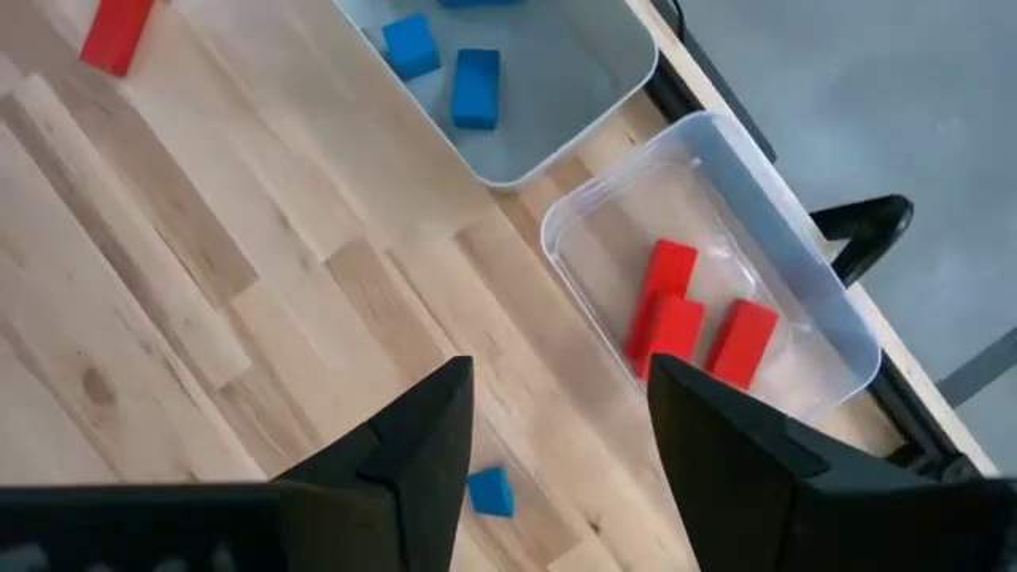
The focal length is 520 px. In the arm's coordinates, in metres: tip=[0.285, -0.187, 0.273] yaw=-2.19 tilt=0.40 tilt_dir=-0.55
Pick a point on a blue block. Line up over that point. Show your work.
Blue block: pixel (474, 89)
Where the gripper would land: (546, 326)
Error right in the picture ~ -0.052 m
Error up in the picture ~ 0.171 m
Picture right, in the arm's axes = (cos(yaw), sin(yaw)) = (cos(-2.19), sin(-2.19)) = (-0.580, -0.814)
Picture up, in the arm's axes = (-sin(yaw), cos(yaw)) = (0.814, -0.580)
Move = error right * picture right + error up * picture up = -0.052 * (-0.580, -0.814) + 0.171 * (0.814, -0.580) = (0.169, -0.057) m
Goal = tip + move = (0.285, -0.187) + (0.169, -0.057) = (0.454, -0.244) m
Length of the move = sqrt(0.169**2 + (-0.057)**2) = 0.178 m
Lined up before the move (within 0.02 m)? 0.178 >= 0.02, so no
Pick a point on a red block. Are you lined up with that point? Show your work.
Red block: pixel (750, 324)
Where the gripper would land: (546, 326)
Error right in the picture ~ 0.147 m
Error up in the picture ~ 0.002 m
Picture right, in the arm's axes = (cos(yaw), sin(yaw)) = (cos(-2.19), sin(-2.19)) = (-0.580, -0.814)
Picture up, in the arm's axes = (-sin(yaw), cos(yaw)) = (0.814, -0.580)
Move = error right * picture right + error up * picture up = 0.147 * (-0.580, -0.814) + 0.002 * (0.814, -0.580) = (-0.084, -0.121) m
Goal = tip + move = (0.285, -0.187) + (-0.084, -0.121) = (0.201, -0.308) m
Length of the move = sqrt((-0.084)**2 + (-0.121)**2) = 0.147 m
Lined up (within 0.02 m)? 0.147 >= 0.02, so no
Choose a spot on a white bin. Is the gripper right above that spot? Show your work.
White bin: pixel (577, 48)
Where the gripper would land: (546, 326)
Error right in the picture ~ 0.023 m
Error up in the picture ~ 0.208 m
Picture right, in the arm's axes = (cos(yaw), sin(yaw)) = (cos(-2.19), sin(-2.19)) = (-0.580, -0.814)
Picture up, in the arm's axes = (-sin(yaw), cos(yaw)) = (0.814, -0.580)
Move = error right * picture right + error up * picture up = 0.023 * (-0.580, -0.814) + 0.208 * (0.814, -0.580) = (0.156, -0.139) m
Goal = tip + move = (0.285, -0.187) + (0.156, -0.139) = (0.441, -0.326) m
Length of the move = sqrt(0.156**2 + (-0.139)**2) = 0.209 m
Lined up (within 0.02 m)? 0.209 >= 0.02, so no
